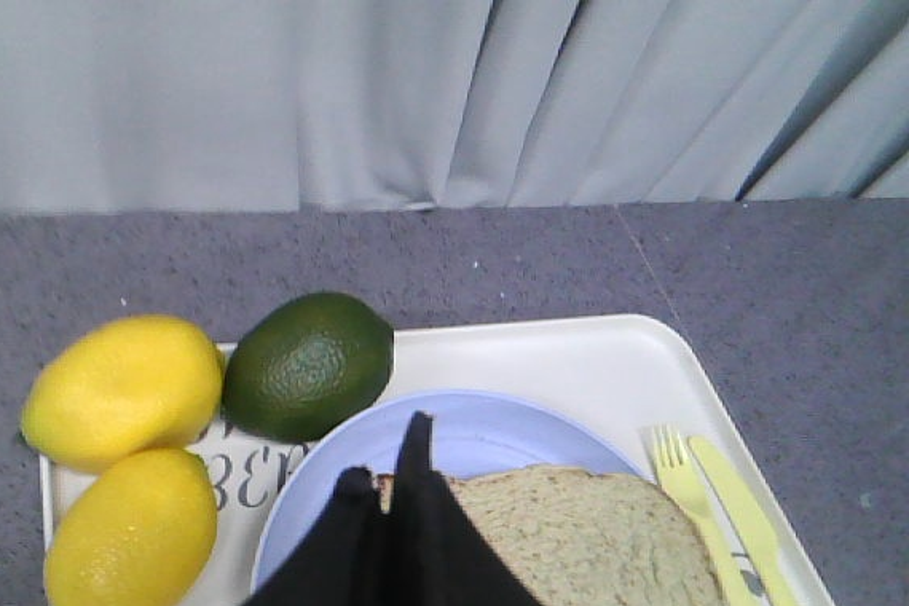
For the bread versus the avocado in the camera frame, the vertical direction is down.
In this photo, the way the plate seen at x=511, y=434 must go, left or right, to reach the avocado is left.
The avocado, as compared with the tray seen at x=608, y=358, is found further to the left in the image.
